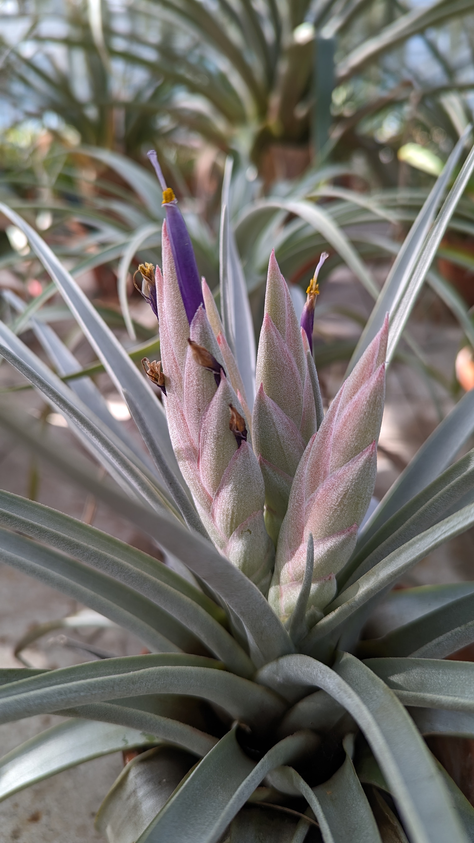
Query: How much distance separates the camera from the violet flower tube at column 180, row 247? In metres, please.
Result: About 0.231 metres.
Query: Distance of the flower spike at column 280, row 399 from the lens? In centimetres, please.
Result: About 24.7 centimetres.
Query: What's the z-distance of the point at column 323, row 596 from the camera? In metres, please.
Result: About 0.238 metres.
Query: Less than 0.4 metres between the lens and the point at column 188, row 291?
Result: Yep.
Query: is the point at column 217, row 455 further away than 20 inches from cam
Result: Nope.
